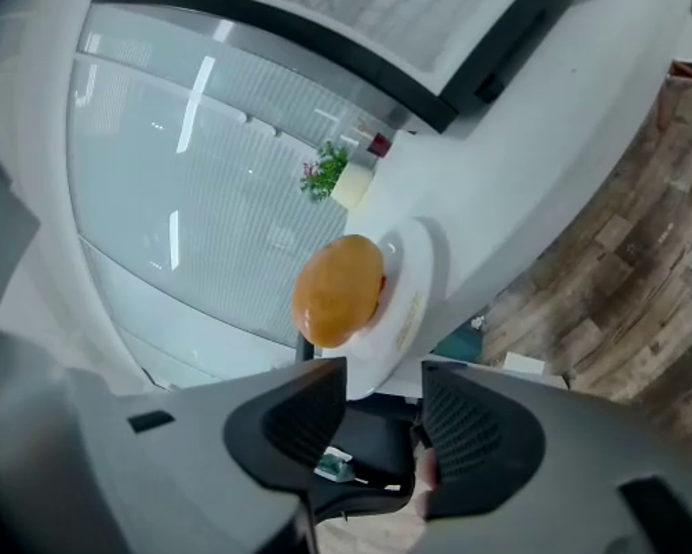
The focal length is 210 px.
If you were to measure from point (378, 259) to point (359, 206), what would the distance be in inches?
14.97

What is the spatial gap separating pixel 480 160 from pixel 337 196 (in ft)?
1.49

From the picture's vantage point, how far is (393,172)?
325 millimetres

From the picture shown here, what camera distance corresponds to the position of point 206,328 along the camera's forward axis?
129.3cm

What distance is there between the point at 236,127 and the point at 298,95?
0.767 ft

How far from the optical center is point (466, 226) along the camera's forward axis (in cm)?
10.8

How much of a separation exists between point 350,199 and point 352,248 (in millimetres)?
419

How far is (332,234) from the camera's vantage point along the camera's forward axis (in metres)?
0.78

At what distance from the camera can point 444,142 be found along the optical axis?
0.592 ft

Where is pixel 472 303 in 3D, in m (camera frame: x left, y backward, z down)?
(-0.073, -0.107, 0.017)

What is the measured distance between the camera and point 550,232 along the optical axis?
0.07m

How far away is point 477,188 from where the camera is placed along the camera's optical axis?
0.358ft

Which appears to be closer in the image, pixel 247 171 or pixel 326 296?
pixel 326 296

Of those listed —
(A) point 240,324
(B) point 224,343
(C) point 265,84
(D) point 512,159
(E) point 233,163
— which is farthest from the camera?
(B) point 224,343

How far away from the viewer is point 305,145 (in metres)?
0.57

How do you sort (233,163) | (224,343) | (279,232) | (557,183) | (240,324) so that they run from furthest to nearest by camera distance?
(224,343) > (240,324) > (279,232) > (233,163) > (557,183)

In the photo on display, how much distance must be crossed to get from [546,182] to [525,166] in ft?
0.07

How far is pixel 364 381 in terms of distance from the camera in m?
0.13

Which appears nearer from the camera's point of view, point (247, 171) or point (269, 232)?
point (247, 171)

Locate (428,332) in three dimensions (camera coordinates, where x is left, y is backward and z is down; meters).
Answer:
(-0.052, -0.126, 0.037)

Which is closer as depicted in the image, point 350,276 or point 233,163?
point 350,276

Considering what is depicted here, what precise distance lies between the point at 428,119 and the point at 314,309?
0.16m

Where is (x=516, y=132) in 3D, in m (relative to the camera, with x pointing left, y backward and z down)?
(-0.105, -0.085, -0.090)
